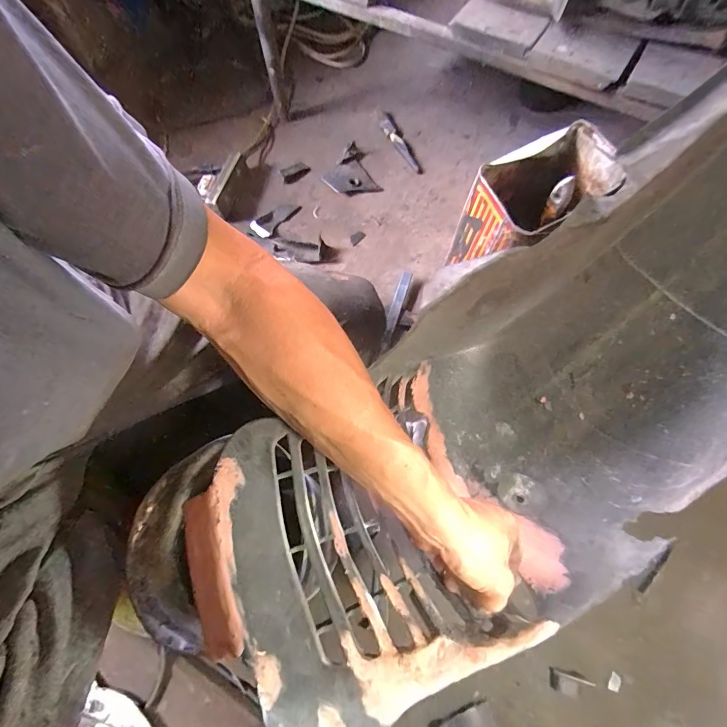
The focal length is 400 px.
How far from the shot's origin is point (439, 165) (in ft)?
2.46

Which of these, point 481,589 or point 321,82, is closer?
point 481,589

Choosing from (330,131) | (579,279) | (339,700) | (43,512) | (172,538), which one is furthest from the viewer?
(330,131)

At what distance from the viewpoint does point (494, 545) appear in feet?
1.03

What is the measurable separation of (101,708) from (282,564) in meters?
0.37

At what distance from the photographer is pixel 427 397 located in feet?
1.74

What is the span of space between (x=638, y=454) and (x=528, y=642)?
0.32m

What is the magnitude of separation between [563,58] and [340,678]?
67.1cm

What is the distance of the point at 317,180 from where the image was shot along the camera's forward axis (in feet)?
2.44

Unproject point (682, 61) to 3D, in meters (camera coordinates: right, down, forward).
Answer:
(0.375, -0.356, 0.475)

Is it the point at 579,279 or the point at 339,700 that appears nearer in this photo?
the point at 339,700

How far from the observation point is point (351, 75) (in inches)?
34.50

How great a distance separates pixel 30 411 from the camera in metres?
0.26

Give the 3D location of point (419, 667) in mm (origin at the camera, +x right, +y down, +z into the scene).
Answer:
(41, 225, 298)

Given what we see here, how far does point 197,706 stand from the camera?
1.516ft

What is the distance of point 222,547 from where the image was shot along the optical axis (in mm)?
262

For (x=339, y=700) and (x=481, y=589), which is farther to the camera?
(x=481, y=589)

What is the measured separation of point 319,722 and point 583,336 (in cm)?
59.1

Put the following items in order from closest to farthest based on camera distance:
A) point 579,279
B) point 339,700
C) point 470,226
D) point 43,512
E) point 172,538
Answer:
point 339,700 < point 43,512 < point 172,538 < point 470,226 < point 579,279

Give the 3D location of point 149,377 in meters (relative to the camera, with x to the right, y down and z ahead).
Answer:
(-0.228, 0.015, 0.429)

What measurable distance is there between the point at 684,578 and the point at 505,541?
0.37 metres

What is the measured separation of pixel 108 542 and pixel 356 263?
1.696ft

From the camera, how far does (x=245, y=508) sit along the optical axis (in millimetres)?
290
